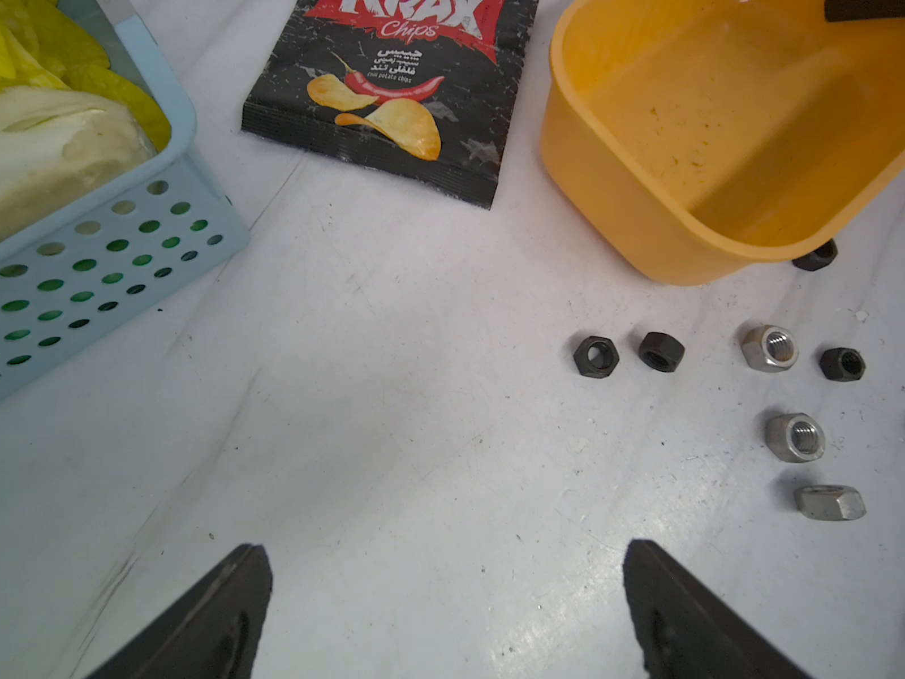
Gripper aimed at the black chips bag @ 388,83, within 51 mm?
Answer:
no
How far does the hand need to go straight ahead to be even with the black chips bag @ 388,83 in millimetres?
Answer:
around 216 mm
The gripper must shift which way to line up with the silver nut @ 826,503, left or right?
Answer:
right
from the fingertips, is the on-edge black nut @ 595,366 under 200 mm away
Answer:
yes
